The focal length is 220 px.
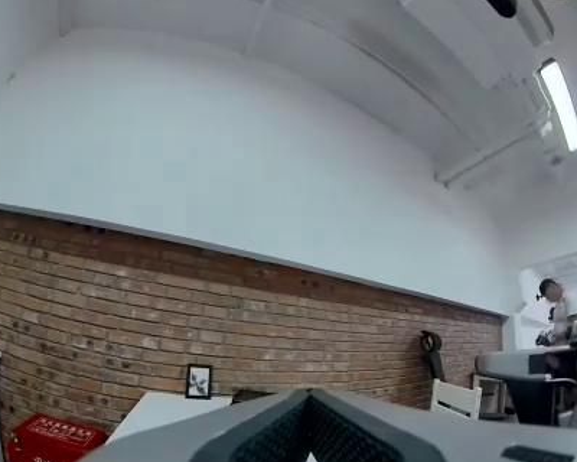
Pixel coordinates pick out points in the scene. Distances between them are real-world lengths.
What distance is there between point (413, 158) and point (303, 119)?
127.0 centimetres

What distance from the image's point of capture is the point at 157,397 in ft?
2.114

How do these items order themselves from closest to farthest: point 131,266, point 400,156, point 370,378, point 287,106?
point 131,266
point 370,378
point 287,106
point 400,156

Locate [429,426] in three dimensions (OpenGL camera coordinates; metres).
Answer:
(0.050, -0.067, -0.048)

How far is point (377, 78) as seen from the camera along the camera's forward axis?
1.741 m

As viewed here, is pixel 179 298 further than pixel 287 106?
No

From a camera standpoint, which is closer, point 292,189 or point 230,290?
point 230,290

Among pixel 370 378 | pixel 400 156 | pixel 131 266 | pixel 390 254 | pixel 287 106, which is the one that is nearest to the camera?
pixel 131 266

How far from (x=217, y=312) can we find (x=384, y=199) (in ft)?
4.473

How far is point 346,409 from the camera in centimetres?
7.0

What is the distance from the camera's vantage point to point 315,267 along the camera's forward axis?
1106 mm

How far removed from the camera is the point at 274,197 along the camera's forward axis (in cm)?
117.2

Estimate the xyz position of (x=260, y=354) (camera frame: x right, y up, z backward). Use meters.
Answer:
(-0.144, -0.589, -0.934)

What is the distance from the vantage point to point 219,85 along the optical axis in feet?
4.532

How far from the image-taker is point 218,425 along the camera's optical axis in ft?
0.195

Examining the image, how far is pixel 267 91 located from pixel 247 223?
110.6 centimetres

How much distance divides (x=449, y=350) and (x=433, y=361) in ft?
2.151

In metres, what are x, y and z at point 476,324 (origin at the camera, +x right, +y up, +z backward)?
(2.084, -0.937, -1.754)

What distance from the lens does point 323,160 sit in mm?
1446

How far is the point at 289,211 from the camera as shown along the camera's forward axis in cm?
117.1

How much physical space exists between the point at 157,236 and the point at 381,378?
1.501 meters

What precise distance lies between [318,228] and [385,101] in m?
1.624

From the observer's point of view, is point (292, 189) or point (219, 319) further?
point (292, 189)
